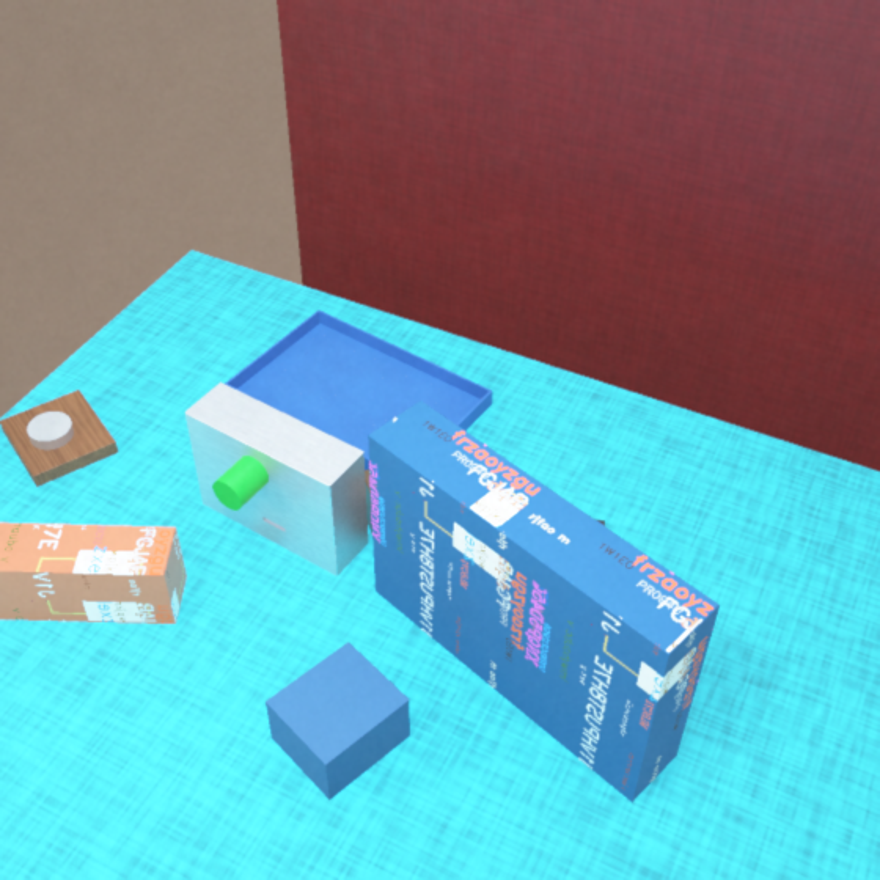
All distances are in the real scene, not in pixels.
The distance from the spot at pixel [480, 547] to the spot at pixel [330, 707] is 147 millimetres.
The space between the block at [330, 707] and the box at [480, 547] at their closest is 66 millimetres.
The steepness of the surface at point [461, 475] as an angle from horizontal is 0 deg.
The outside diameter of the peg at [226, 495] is 28 millimetres.
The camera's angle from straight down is 46 deg.
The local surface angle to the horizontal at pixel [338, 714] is 0 deg.
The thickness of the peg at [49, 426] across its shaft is 36 millimetres.
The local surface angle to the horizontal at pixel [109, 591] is 90 deg.
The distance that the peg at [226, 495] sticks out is 32 millimetres.
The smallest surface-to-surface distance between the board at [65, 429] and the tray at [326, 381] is 108 millimetres.
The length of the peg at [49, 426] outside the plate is 11 millimetres.
